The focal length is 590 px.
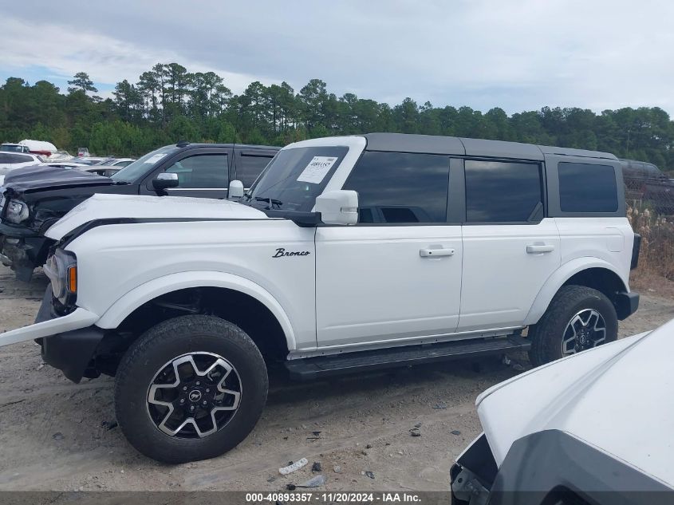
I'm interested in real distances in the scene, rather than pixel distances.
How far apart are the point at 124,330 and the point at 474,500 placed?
245 centimetres

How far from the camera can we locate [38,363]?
4.94 m

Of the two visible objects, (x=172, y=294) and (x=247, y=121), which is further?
(x=247, y=121)

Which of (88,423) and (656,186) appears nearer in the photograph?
(88,423)

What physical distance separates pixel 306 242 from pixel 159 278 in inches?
36.8

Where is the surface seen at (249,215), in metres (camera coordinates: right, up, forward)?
(-0.56, 0.24, 3.78)

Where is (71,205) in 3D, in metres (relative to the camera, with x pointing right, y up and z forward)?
(-3.04, 0.54, 6.76)

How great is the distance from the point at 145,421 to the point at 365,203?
2003mm

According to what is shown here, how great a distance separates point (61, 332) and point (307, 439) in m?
1.68

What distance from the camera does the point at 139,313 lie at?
367cm

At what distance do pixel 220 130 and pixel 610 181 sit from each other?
117 feet

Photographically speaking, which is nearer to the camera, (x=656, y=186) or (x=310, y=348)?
(x=310, y=348)

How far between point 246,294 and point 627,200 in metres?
12.4

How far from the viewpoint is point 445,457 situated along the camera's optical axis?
373 centimetres

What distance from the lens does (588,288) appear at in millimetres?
5027

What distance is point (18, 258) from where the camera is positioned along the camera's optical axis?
6230 mm

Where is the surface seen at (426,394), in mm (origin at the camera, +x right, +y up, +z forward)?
(719, -1142, 4746)

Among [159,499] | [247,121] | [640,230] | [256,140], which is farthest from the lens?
[247,121]

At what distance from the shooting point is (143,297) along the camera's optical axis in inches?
130

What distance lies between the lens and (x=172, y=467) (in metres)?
3.46

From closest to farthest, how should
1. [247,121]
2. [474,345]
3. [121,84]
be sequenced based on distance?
[474,345] → [247,121] → [121,84]

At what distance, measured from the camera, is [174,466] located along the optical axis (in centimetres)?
347

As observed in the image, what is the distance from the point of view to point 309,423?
13.6ft
